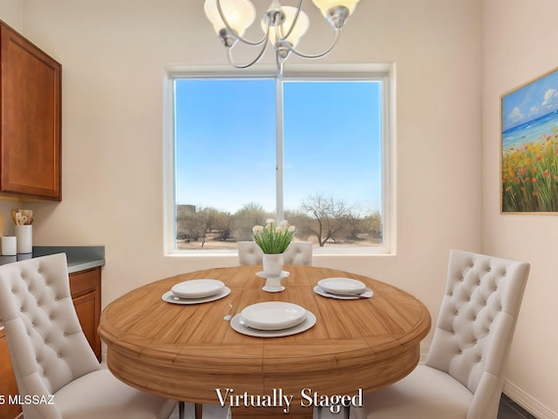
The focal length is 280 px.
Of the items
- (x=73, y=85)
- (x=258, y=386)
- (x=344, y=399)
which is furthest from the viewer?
(x=73, y=85)

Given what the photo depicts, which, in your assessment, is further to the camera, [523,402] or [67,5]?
[67,5]

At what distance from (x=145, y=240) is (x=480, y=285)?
2211 mm

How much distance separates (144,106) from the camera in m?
2.29

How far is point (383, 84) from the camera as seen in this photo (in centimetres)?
247

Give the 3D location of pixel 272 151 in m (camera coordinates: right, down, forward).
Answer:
(-0.06, -0.51, 2.48)

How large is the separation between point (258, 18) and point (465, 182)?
83.4 inches

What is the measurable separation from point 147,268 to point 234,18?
1875 mm

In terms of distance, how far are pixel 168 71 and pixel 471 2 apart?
2.55m

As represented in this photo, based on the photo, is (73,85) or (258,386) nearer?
(258,386)

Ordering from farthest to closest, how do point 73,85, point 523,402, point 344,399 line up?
point 73,85 → point 523,402 → point 344,399

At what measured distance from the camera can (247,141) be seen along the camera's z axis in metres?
2.49

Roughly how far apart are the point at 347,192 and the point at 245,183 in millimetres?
904

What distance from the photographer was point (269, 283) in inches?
50.9

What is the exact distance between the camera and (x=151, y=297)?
1.19 meters

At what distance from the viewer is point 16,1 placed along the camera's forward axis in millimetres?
2244

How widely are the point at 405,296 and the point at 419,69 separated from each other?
1963 mm

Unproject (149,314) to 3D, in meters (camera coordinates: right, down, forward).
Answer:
(-0.46, 0.37, 1.00)

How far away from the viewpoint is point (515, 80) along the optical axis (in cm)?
192

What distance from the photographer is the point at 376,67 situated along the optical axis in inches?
93.4

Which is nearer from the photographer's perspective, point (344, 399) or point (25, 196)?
point (344, 399)

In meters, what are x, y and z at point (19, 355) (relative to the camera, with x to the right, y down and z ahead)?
(-0.83, 0.47, 0.91)

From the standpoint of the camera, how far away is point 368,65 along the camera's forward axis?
7.65 feet
